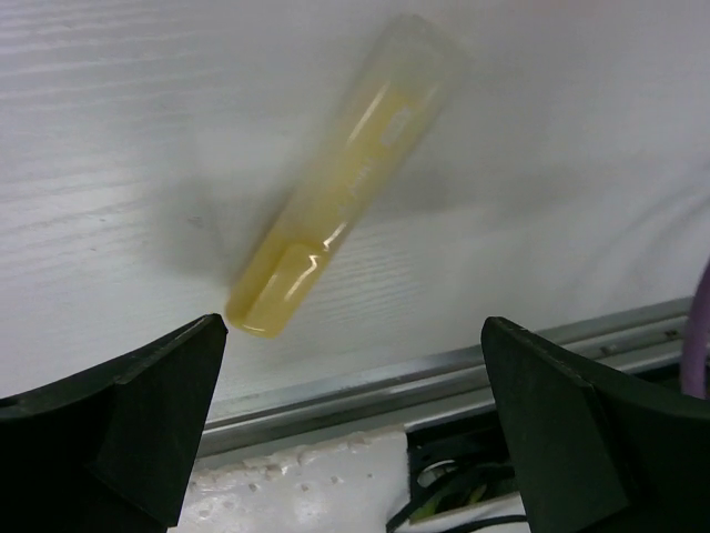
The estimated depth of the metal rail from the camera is 22.2 centimetres.
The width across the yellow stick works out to 2.5 centimetres.
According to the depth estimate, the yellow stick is 14.1 centimetres from the camera.
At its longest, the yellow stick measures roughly 11.3 centimetres.
